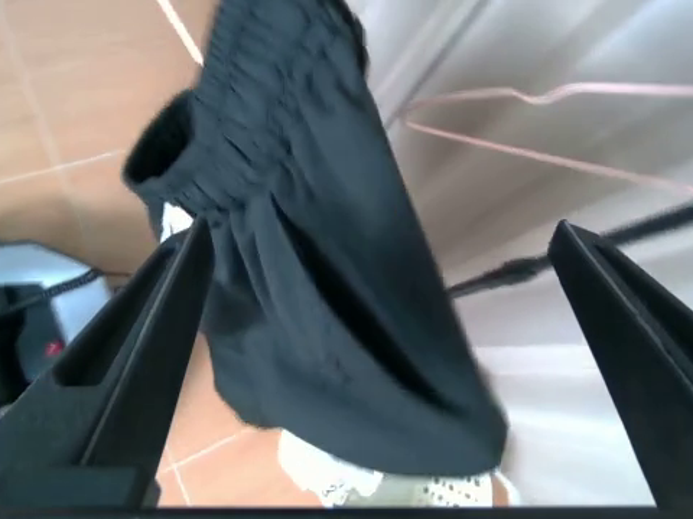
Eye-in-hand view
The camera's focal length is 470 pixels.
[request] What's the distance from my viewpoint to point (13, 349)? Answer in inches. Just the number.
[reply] 36.3
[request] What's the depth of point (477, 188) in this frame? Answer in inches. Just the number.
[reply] 41.0
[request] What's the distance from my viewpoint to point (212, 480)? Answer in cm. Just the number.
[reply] 118.4
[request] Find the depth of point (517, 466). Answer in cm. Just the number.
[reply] 129.4
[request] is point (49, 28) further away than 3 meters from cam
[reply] Nope
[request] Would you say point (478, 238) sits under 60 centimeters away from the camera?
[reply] Nope
